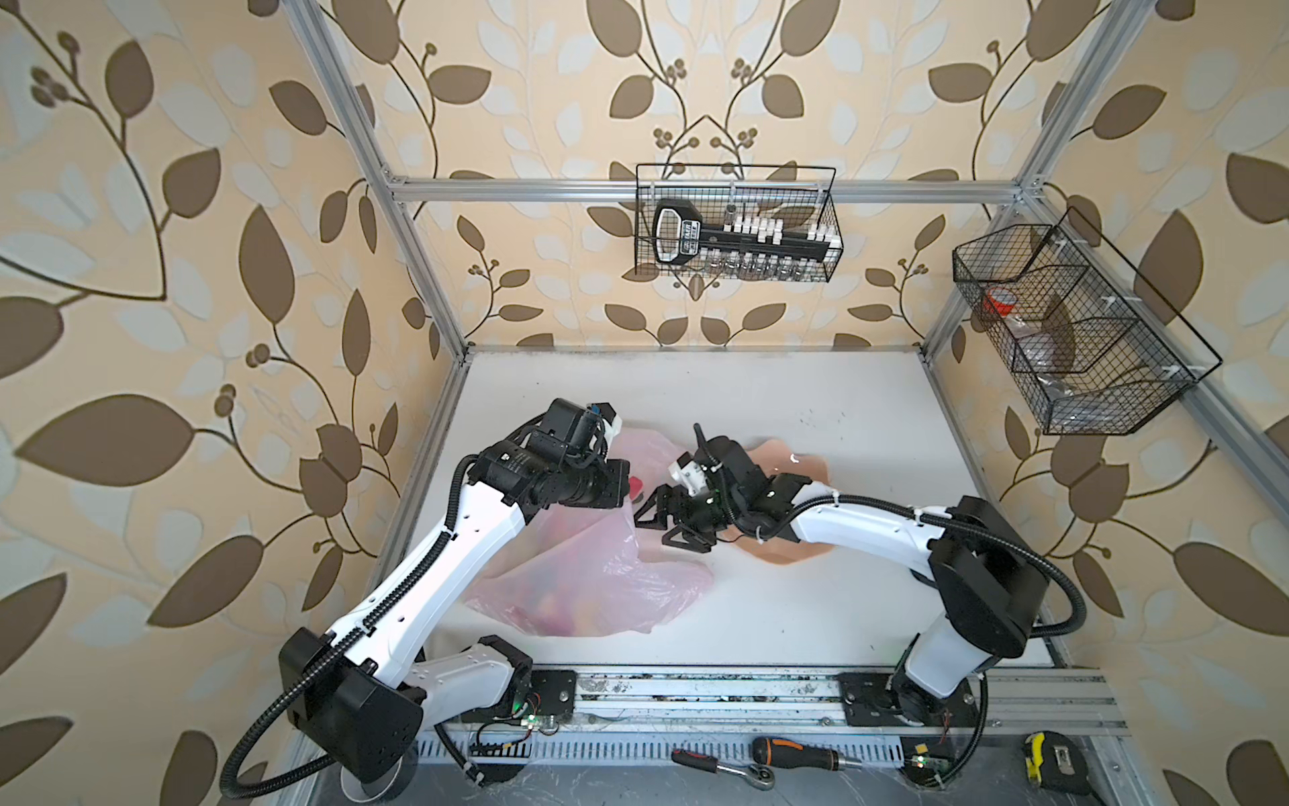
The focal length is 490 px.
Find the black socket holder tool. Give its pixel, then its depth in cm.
(680, 233), 85.2 cm
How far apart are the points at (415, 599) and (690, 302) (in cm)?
87.6
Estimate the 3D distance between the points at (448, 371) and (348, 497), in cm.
46.2
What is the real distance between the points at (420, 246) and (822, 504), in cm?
94.9
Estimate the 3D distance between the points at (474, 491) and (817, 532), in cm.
38.9
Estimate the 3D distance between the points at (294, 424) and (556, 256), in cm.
57.2
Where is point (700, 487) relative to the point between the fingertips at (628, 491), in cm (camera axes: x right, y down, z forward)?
11.4, -0.2, 2.2
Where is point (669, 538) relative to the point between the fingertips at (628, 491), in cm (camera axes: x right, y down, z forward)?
6.4, 8.9, 6.1
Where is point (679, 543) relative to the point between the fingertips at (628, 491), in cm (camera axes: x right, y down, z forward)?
8.1, 9.2, 4.1
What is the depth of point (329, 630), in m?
0.411
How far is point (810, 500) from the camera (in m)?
0.582
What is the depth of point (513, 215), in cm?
99.0
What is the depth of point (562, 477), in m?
0.555
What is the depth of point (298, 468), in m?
0.741
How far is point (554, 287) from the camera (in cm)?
112.3
